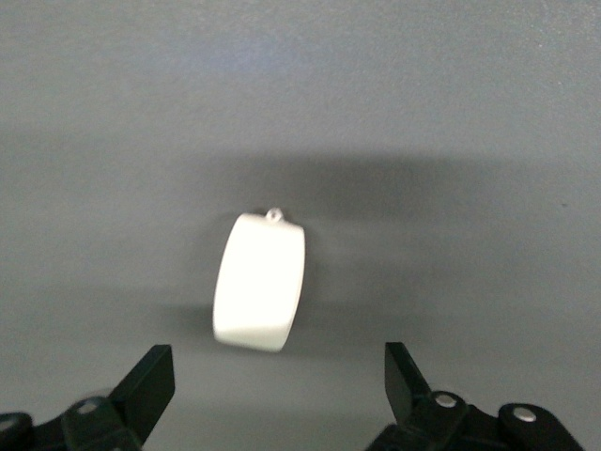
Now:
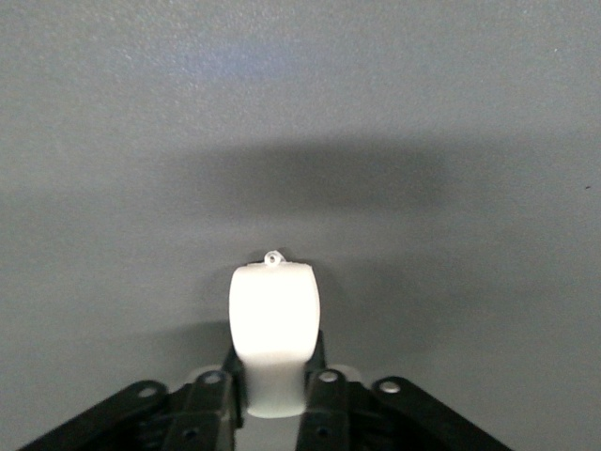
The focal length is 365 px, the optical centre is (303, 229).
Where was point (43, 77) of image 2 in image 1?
[123, 22]
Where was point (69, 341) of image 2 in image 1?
[94, 260]
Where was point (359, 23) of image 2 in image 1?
[402, 28]
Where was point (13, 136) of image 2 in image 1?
[86, 69]
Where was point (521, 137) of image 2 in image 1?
[517, 152]
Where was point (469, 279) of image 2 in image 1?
[451, 266]
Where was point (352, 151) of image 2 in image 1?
[374, 137]
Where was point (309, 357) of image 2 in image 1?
moved
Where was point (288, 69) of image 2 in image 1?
[335, 55]
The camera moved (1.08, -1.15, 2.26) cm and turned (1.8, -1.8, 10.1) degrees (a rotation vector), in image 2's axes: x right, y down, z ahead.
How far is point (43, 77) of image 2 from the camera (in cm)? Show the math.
In image 1: (123, 22)
Lens distortion: small
Corrected for the turn = (123, 22) rotated by (-1.8, 1.8, -10.1) degrees = (108, 72)
Shift in x = 108 - 43 = 65 px
Pixels from centre = 108 - 303 = -195 px
Depth = (focal length * move right - pixels from centre * move ahead) / shift = (365 * 1.08 - (-195) * 2.26) / 65 = (394.2 - (-440.7)) / 65 = 834.9 / 65 = 12.8 cm
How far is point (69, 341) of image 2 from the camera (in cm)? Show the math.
In image 1: (94, 260)
Lens distortion: small
Corrected for the turn = (94, 260) rotated by (-1.8, 1.8, -10.1) degrees = (117, 306)
Shift in x = 117 - 69 = 48 px
Pixels from centre = 117 - 303 = -186 px
Depth = (focal length * move right - pixels from centre * move ahead) / shift = (365 * 1.08 - (-186) * 2.26) / 48 = (394.2 - (-420.36)) / 48 = 814.56 / 48 = 17.0 cm
